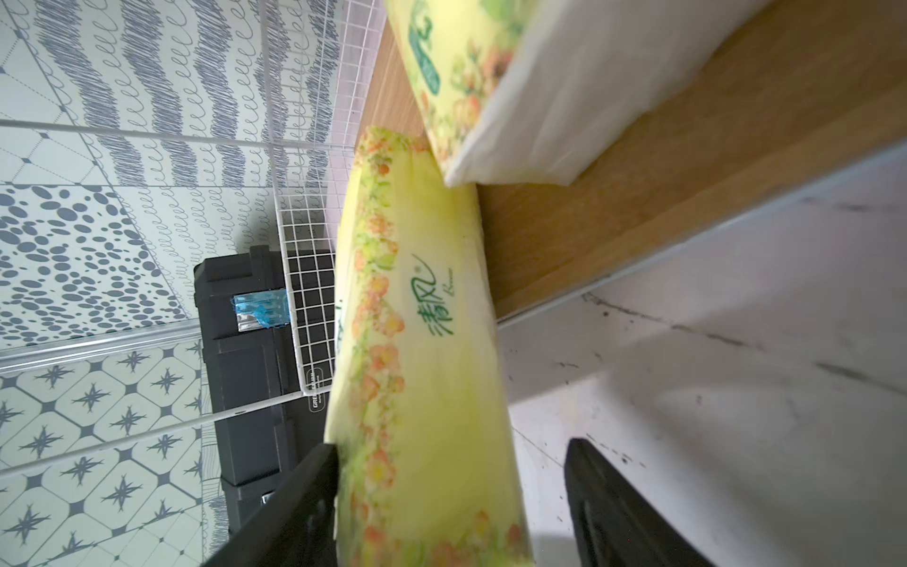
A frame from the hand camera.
find the forward offset of the big black toolbox seen at (245, 319) from the fingertips along the approach axis
Report lengths in centimetres. Answer: about 29.0 cm
Lateral offset direction of the big black toolbox seen at (245, 319) relative to the TCP: left or right? Answer: left
